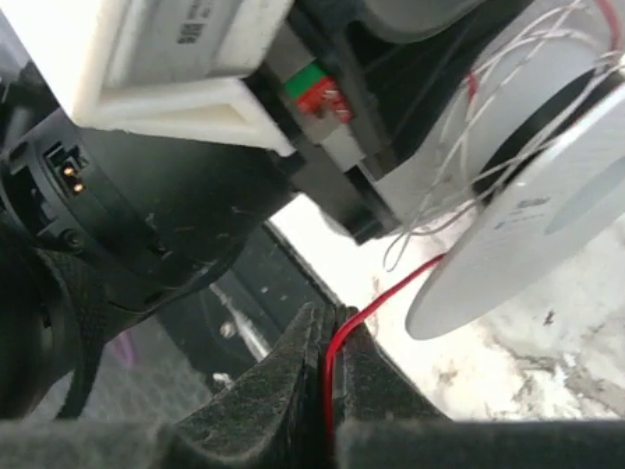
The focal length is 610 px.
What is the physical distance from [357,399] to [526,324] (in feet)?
0.98

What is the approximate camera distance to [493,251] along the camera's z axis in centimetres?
19.9

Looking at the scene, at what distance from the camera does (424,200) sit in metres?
0.25

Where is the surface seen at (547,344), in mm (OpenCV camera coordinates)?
(139, 65, 347)

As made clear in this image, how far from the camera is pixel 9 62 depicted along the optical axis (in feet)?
2.16

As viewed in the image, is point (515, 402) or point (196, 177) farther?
point (515, 402)

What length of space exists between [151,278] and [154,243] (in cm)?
1.1

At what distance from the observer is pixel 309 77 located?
11.2 cm

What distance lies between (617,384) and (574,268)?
0.226 feet

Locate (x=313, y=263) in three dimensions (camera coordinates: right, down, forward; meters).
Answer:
(0.001, 0.021, 0.440)

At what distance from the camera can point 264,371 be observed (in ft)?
0.33

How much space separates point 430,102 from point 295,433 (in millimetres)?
140

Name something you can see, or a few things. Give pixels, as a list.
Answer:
- thin red cable (392, 289)

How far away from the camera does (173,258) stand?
0.15m

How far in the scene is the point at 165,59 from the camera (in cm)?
8.0

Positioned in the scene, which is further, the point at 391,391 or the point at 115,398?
the point at 115,398

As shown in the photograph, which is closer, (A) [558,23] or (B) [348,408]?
(B) [348,408]

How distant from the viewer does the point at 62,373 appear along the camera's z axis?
136 mm
